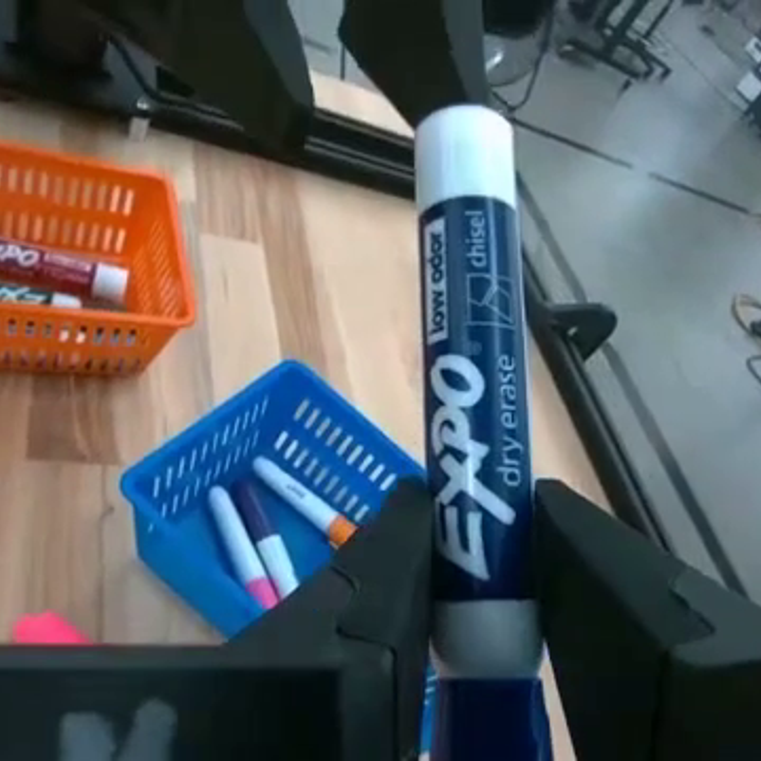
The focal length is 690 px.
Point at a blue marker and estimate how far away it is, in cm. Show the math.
Pixel: (478, 451)
Opposite edges: (427, 434), (527, 432)
Size in pixels = sqrt((527 - 427)^2 + (434 - 432)^2) = 100 px
Actual size: about 1.4 cm
Depth = focal length * actual size / size in pixels = 690 * 1.4 / 100 = 9.7 cm
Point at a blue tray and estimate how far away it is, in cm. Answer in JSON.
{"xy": [290, 421], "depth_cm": 34.6}
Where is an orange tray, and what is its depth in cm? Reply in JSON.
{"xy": [87, 208], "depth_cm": 36.9}
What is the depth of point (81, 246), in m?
0.380
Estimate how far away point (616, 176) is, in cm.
353.4
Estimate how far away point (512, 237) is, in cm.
10.9
